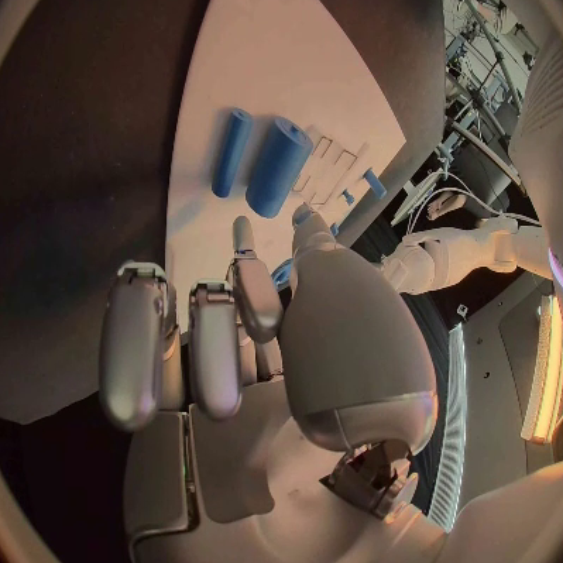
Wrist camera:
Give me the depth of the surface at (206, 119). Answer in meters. 0.090 m.
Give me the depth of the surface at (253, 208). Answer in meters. 0.148 m.
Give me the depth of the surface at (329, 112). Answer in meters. 0.140 m.
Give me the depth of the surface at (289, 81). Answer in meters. 0.099 m.
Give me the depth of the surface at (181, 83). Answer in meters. 0.068 m.
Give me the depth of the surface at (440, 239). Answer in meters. 0.336 m.
